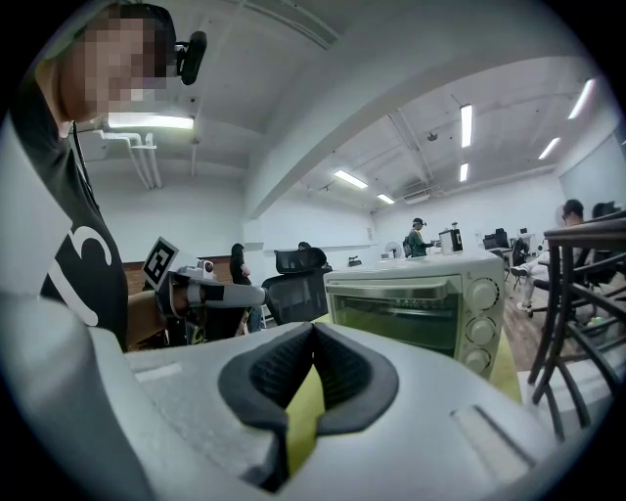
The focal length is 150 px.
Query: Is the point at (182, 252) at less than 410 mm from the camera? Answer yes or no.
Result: Yes.
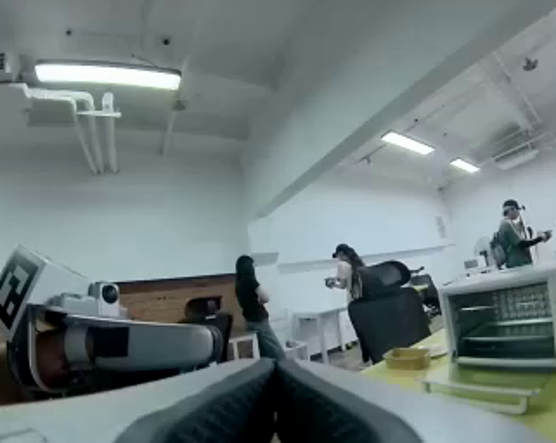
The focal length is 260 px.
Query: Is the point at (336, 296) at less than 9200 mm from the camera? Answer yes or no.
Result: Yes.
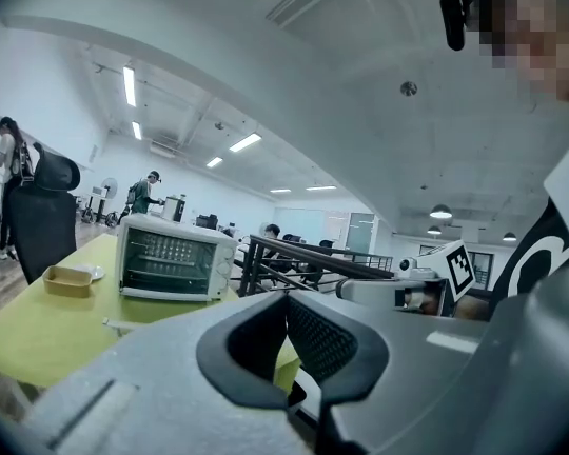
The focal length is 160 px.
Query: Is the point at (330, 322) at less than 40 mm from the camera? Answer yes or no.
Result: No.
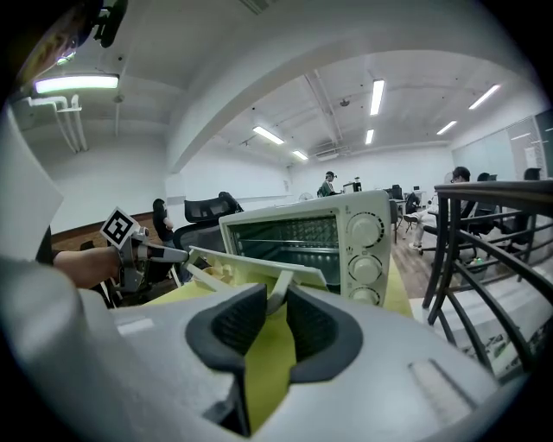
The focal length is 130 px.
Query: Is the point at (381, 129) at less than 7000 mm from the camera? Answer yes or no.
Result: Yes.
